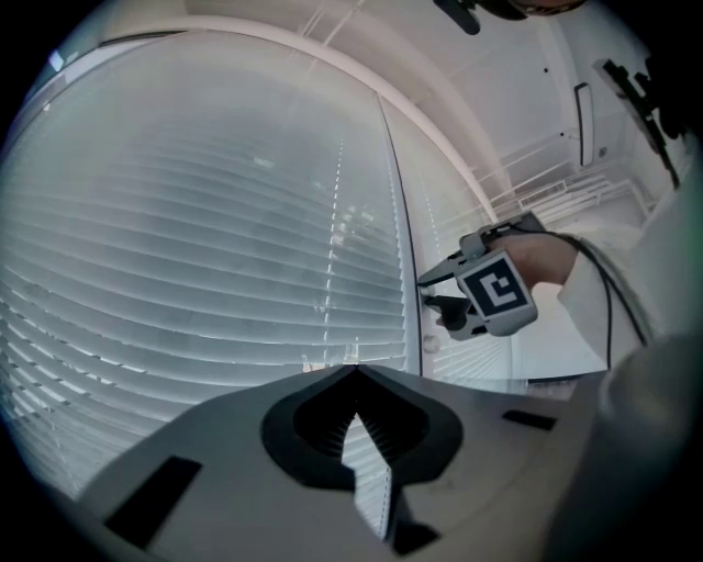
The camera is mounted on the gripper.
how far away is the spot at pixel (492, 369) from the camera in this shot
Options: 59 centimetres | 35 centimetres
59 centimetres
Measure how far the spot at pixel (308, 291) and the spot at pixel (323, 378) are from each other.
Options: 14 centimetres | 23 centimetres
14 centimetres
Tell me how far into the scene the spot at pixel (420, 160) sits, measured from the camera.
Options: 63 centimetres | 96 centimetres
63 centimetres
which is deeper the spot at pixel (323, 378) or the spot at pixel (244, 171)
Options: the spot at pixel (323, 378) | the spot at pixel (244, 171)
the spot at pixel (244, 171)
